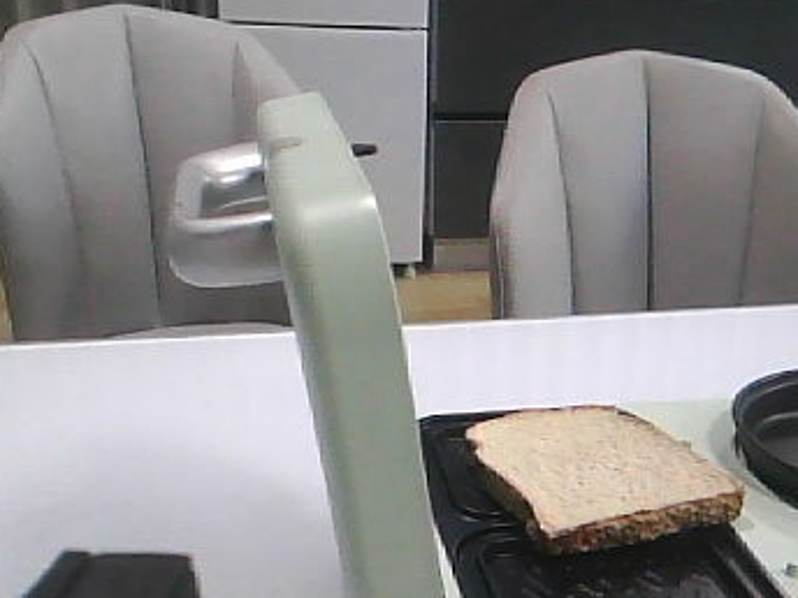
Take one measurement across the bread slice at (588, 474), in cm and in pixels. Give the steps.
True size ≈ 10.7 cm
Endpoints: (492, 491), (700, 456)
Size in the image = √((700 − 492)² + (491 − 456)²) = 211 px
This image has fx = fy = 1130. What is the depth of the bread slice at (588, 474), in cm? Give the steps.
Distance = focal length × true size ÷ size in the image = 1130 × 10.7 ÷ 211 = 57.3 cm
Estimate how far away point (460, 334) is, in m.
0.92
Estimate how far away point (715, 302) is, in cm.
148.0
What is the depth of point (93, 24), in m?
1.62
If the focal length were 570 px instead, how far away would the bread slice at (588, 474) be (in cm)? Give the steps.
Distance = focal length × true size ÷ size in the image = 570 × 10.7 ÷ 211 = 28.9 cm
